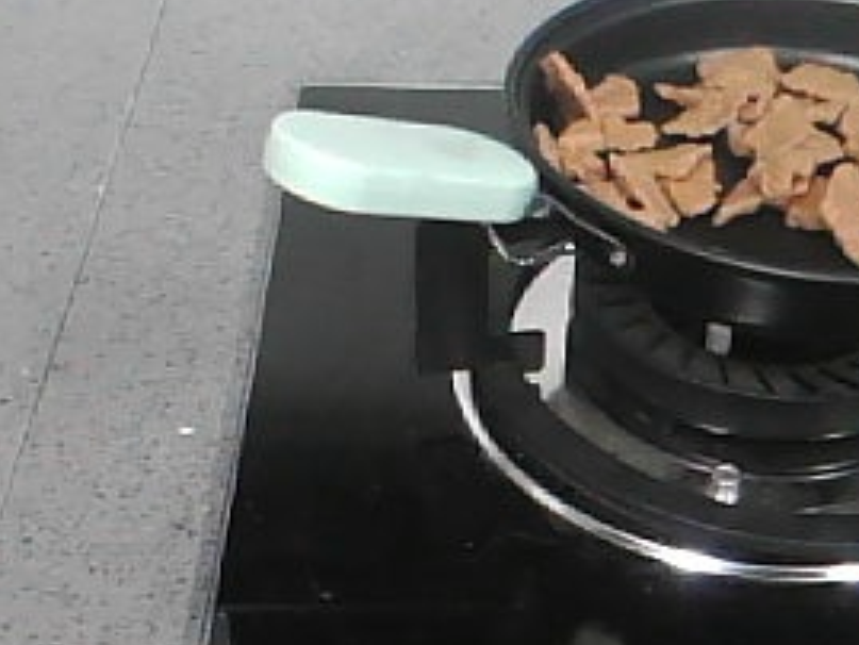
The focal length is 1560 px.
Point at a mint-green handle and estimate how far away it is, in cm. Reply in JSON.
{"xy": [375, 167], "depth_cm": 31.8}
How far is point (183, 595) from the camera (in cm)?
39.6
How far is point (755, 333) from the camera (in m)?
0.399
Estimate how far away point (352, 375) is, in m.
0.458
